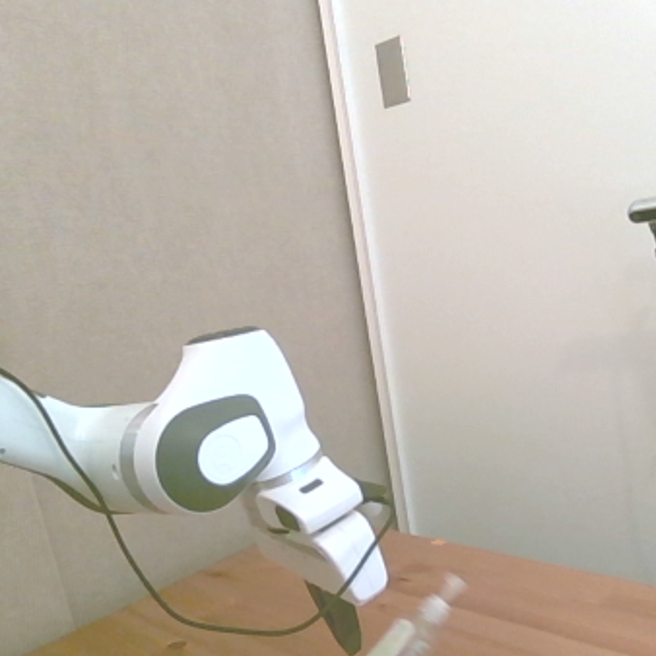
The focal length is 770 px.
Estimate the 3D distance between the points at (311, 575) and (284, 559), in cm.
5.5
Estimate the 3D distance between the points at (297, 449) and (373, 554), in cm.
11.5
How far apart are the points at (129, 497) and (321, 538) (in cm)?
15.9
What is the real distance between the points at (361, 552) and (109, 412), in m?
0.247
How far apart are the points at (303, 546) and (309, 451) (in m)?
0.094
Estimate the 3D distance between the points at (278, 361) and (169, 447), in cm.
13.3
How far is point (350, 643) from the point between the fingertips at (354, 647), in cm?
1.7
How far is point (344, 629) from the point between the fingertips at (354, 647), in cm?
3.5
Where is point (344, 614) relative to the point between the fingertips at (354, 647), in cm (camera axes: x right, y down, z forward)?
-0.7, -4.1, -3.0
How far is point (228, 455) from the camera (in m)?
0.610
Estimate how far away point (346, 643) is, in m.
0.774
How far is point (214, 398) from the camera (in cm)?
62.0
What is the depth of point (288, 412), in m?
0.676
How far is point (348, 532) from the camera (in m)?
0.667
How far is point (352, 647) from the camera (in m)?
0.781
